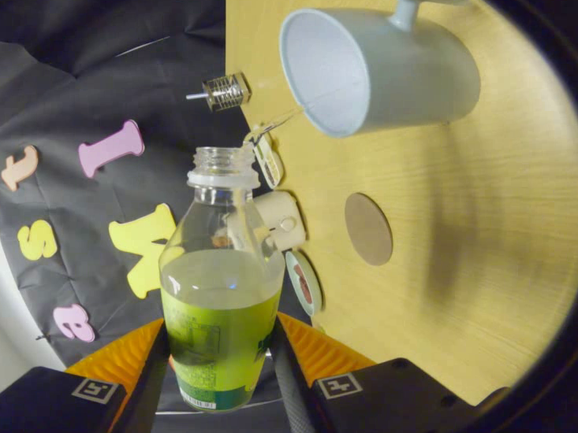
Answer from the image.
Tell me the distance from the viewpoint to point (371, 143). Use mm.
About 226 millimeters.

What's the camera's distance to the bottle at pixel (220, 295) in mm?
Close to 97 millimeters.

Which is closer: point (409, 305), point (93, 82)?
I'd say point (409, 305).

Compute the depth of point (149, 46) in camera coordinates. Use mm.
Approximately 687 millimeters.

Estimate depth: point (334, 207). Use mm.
It's about 379 millimeters away.

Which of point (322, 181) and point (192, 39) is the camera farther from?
Point (192, 39) is further away.

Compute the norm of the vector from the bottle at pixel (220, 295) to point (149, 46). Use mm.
Roughly 1138 millimeters.

